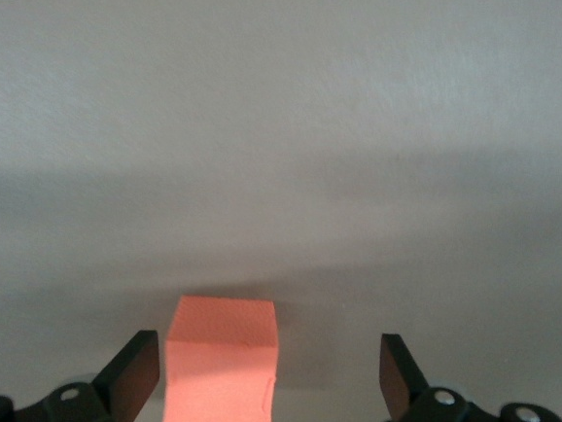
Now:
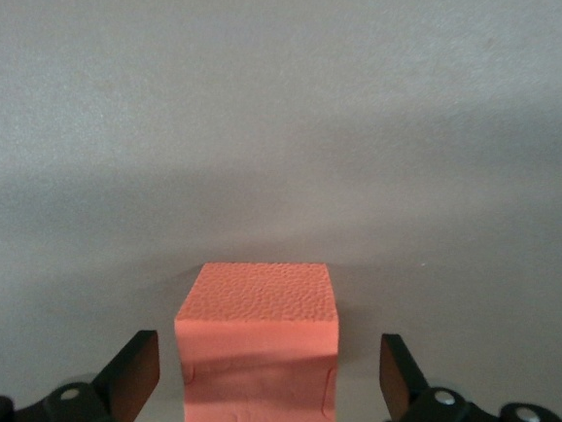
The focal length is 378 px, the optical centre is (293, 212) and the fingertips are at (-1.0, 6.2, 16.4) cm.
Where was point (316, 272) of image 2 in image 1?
[265, 307]
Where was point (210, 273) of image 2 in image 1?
[187, 304]
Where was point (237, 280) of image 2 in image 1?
[208, 310]
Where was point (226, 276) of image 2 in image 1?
[199, 306]
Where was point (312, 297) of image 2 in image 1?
[261, 327]
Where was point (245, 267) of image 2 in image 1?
[212, 300]
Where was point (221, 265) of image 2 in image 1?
[194, 298]
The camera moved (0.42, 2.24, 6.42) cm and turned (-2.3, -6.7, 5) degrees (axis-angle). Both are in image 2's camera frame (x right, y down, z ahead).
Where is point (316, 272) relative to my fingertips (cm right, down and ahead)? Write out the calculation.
Same point in image 1: (265, 307)
Lens distortion: small
Without the rotation = (265, 307) rotated by (2.3, 6.7, -5) degrees = (317, 291)
Disparity in y = 291 − 272 = 19 px
Pixels from centre = 291 − 212 = 79 px
Depth = (focal length × move down − pixels from centre × move ahead) ÷ disparity = (378 × 2.24 − 79 × 6.42) ÷ 19 = (846.72 − 507.18) ÷ 19 = 339.54 ÷ 19 = 17.9 cm
Right of the camera = (x − centre x) × depth ÷ focal length = (316 − 293) × 17.9 ÷ 378 = 1.1 cm
Down from the camera = (y − centre y) × depth ÷ focal length = (272 − 212) × 17.9 ÷ 378 = 2.8 cm
Offset = (right, down, depth) − fingertips = (1.1, 2.8, 17.9) − (-1.0, 6.2, 16.4) = (2.1, -3.4, 1.5) cm
Would closing now pinch that exact spot? no
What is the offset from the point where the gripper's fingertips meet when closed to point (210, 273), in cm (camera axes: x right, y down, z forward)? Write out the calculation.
Same point in image 1: (187, 304)
Lens distortion: small
Without the rotation = (187, 304) rotated by (2.3, 6.7, -5) degrees = (241, 293)
Disparity in x = 241 − 210 = 31 px
Pixels from centre = 241 − 293 = -52 px
Depth = (focal length × move right − pixels from centre × move ahead) ÷ disparity = (378 × 0.42 − (-52) × 6.42) ÷ 31 = (158.76 − (-333.84)) ÷ 31 = 492.6 ÷ 31 = 15.9 cm
Right of the camera = (x − centre x) × depth ÷ focal length = (210 − 293) × 15.9 ÷ 378 = -3.5 cm
Down from the camera = (y − centre y) × depth ÷ focal length = (273 − 212) × 15.9 ÷ 378 = 2.6 cm
Offset = (right, down, depth) − fingertips = (-3.5, 2.6, 15.9) − (-1.0, 6.2, 16.4) = (-2.5, -3.6, -0.5) cm
Would closing now pinch that exact spot? no
